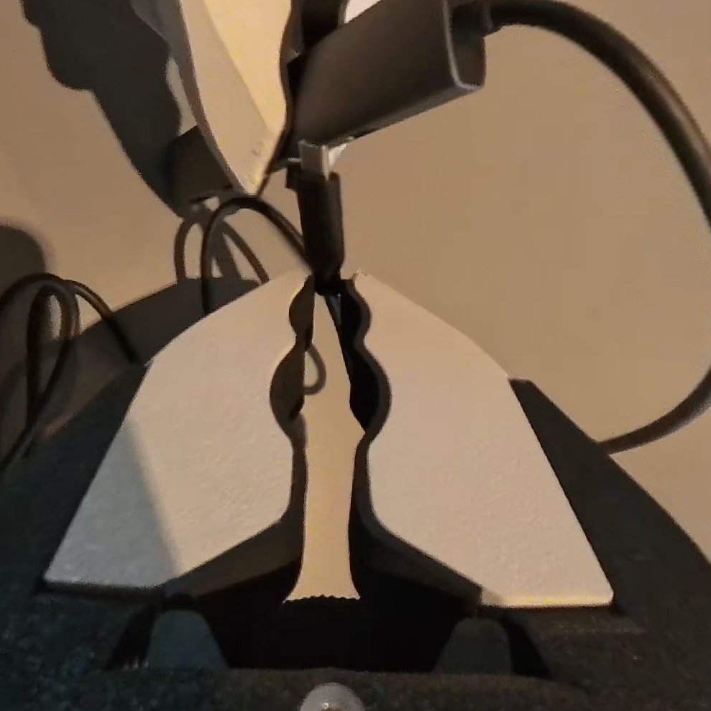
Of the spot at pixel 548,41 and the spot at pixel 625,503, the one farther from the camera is the spot at pixel 548,41.
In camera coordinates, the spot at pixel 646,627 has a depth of 6.6 cm.
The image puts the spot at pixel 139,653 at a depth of 6.2 cm.
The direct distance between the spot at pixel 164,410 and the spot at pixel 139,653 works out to 3.4 cm.
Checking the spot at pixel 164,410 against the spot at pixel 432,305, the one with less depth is the spot at pixel 164,410.
